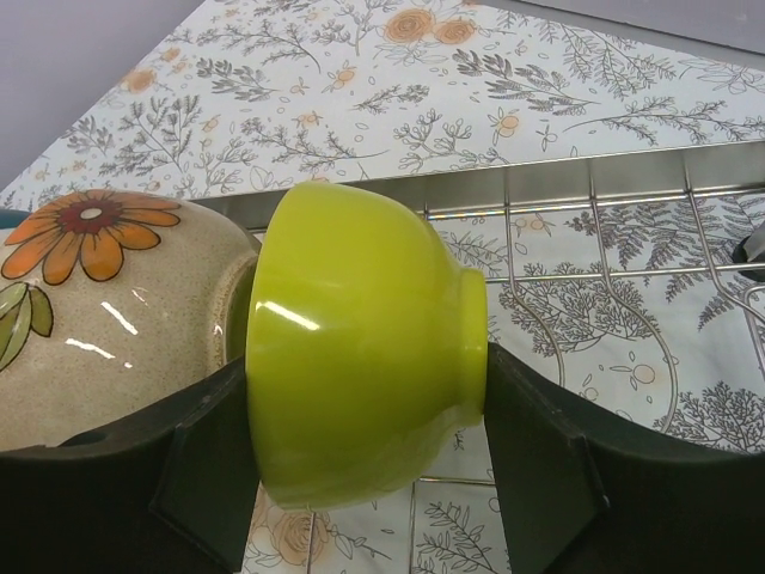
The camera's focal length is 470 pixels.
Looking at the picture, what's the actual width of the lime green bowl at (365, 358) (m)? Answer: about 0.063m
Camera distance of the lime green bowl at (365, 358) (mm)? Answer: about 115mm
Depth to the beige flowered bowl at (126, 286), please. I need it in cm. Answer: about 13.1cm
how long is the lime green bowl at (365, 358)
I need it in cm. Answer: about 8.9cm
